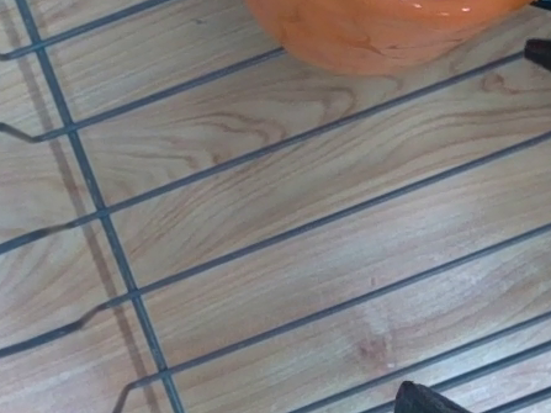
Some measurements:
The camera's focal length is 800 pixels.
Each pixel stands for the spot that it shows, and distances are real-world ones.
The direct distance between point (460, 54) and point (115, 371) works out to 7.0 inches.
Looking through the camera, point (3, 303) is about 11.4 inches away.
Measured from the camera, point (388, 116) is 12.4 inches away.
A string stretched from point (375, 186) to point (388, 116) would measure 1.0 inches.
